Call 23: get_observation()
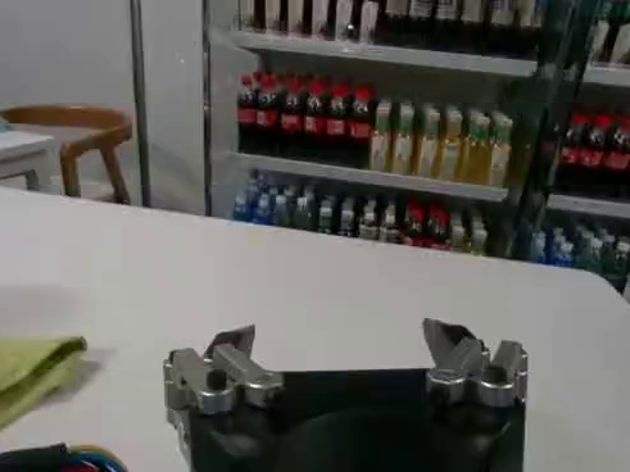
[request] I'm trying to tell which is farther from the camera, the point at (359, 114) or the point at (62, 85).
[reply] Looking at the point at (359, 114) and the point at (62, 85), the one further back is the point at (62, 85).
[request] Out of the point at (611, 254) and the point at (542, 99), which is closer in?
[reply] Measured from the camera, the closer of the point at (611, 254) and the point at (542, 99) is the point at (542, 99).
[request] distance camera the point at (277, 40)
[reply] In this image, the depth of the point at (277, 40) is roughly 1.27 meters.
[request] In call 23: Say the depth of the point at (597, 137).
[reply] The point at (597, 137) appears at a camera distance of 1.18 meters.
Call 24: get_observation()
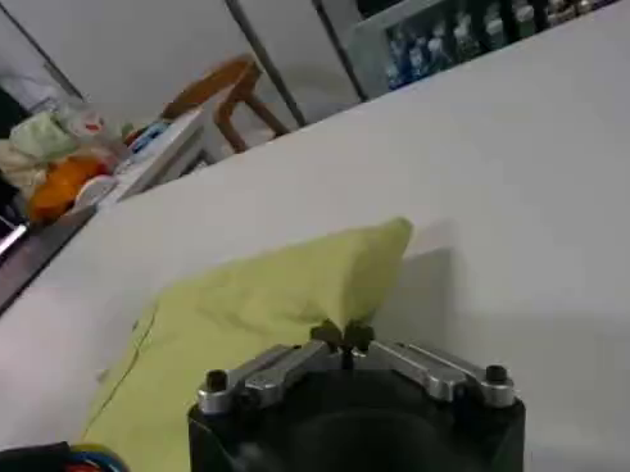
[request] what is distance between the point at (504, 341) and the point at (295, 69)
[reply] The point at (295, 69) lies at a distance from the point at (504, 341) of about 1.94 meters.
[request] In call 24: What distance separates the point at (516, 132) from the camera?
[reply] Looking through the camera, the point at (516, 132) is about 0.33 meters away.
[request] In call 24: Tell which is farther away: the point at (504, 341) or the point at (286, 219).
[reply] Comparing how far the point at (504, 341) and the point at (286, 219) are from the camera, the farther is the point at (286, 219).
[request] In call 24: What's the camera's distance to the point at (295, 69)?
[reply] The estimated depth of the point at (295, 69) from the camera is 1.96 meters.
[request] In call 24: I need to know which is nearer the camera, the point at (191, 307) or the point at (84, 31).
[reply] Of the point at (191, 307) and the point at (84, 31), the lower depth value goes to the point at (191, 307).
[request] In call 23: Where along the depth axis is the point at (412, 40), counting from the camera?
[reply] From the look of it, the point at (412, 40) is 1.24 meters from the camera.
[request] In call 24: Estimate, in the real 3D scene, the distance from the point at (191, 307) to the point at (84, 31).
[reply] A straight line from the point at (191, 307) to the point at (84, 31) would be 2.38 meters long.
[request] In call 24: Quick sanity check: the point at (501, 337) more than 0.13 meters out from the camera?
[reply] Yes.
